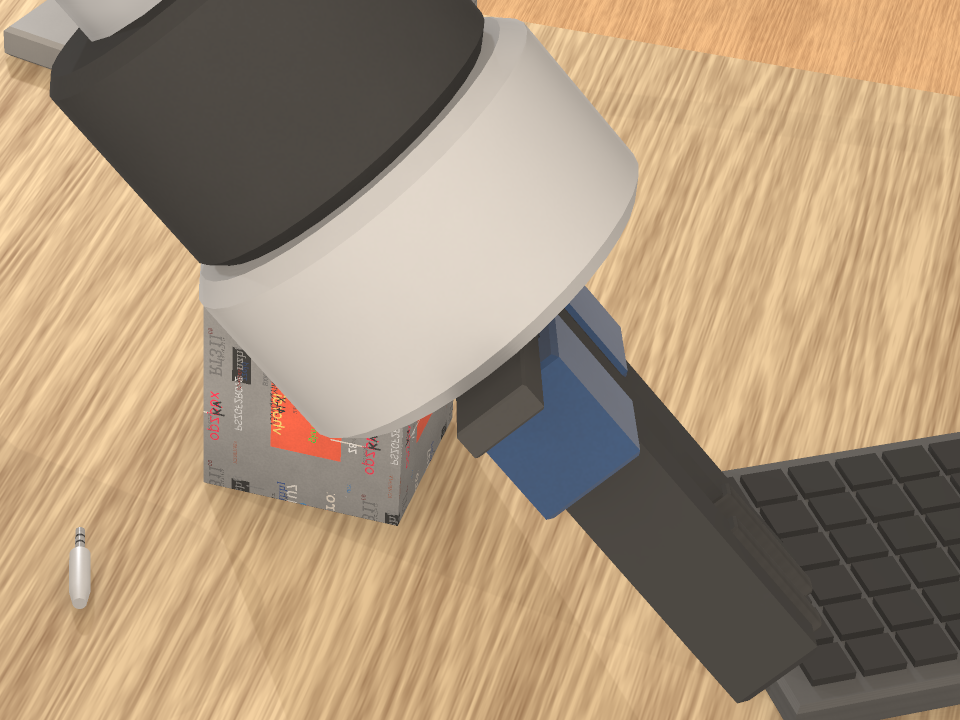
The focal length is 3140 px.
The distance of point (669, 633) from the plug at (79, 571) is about 20.8 centimeters.
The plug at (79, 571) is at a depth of 109.8 centimeters.
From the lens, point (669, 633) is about 110.0 centimeters away.
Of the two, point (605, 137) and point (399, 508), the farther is point (399, 508).
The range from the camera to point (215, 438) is 114.0 centimeters.
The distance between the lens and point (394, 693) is 106.7 centimeters.
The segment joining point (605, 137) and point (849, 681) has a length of 51.6 centimeters.
